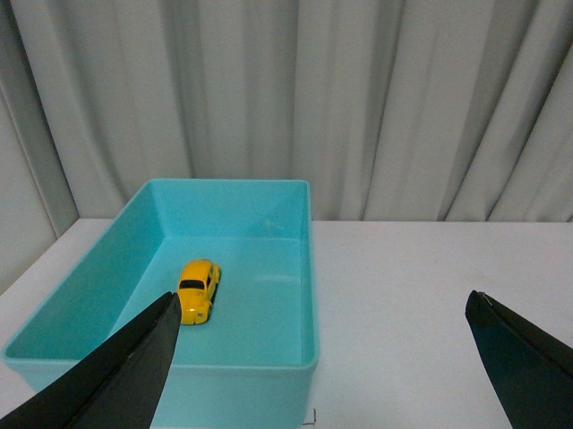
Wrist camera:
Lateral offset, tool tip to the yellow beetle toy? Report lengths in centimetres. Answer in JSON. Count right as positive. -> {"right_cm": -10.8}
The yellow beetle toy: still ahead of the fingertips after they advance 40 cm in the direction they face? Answer in JSON. -> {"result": false}
